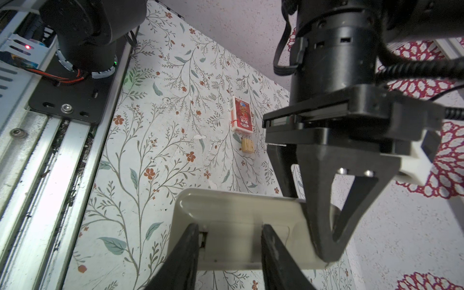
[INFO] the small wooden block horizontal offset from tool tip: Right 0.05 meters.
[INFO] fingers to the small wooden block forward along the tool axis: 0.30 meters.
